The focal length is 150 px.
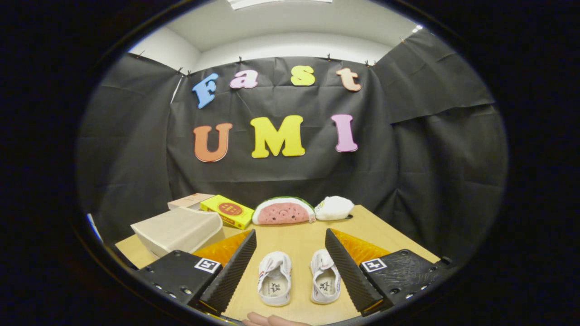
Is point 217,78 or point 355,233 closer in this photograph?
point 355,233

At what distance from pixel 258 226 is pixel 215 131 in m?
0.85

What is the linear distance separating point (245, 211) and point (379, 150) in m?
0.99

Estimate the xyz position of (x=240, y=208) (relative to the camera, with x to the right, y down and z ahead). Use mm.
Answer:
(-281, 260, 698)

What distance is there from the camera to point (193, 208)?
571 mm

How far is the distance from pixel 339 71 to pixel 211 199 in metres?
1.41

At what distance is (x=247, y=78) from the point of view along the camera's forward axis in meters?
0.97

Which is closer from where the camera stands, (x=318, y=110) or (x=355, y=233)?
(x=355, y=233)

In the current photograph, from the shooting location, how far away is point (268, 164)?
96.5cm

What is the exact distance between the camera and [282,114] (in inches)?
37.99

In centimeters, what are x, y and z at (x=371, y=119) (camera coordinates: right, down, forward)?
(57.7, -39.9, 93.1)

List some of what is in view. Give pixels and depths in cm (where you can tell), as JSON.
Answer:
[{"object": "watermelon plush", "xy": [283, 211], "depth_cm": 63.2}, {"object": "light table", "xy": [385, 235], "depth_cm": 44.2}, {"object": "beige box", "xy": [179, 231]}, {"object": "white plush", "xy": [334, 208], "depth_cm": 64.0}, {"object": "yellow box", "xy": [227, 211], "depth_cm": 62.5}]

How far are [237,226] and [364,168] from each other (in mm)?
892

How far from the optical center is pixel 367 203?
3.107 ft

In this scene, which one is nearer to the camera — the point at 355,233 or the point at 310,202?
the point at 355,233

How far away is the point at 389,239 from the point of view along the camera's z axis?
1.325ft

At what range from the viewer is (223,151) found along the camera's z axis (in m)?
0.97

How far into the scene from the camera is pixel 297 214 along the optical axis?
0.64m
